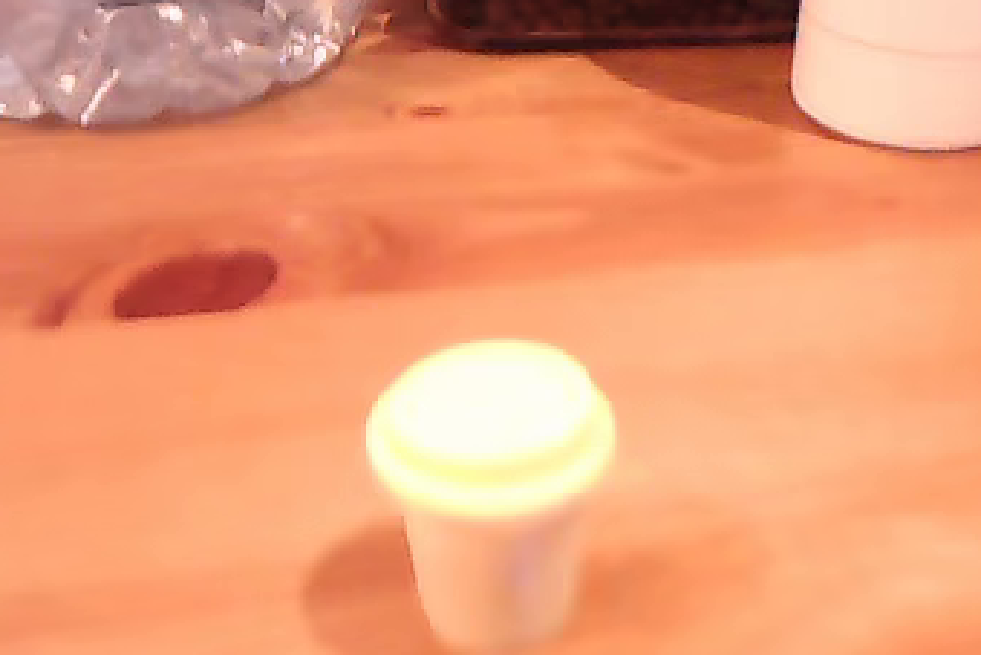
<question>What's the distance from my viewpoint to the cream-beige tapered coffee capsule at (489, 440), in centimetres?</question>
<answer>I'd estimate 18.3 cm.</answer>
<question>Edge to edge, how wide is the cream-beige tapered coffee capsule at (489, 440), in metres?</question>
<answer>I'd say 0.032 m.</answer>
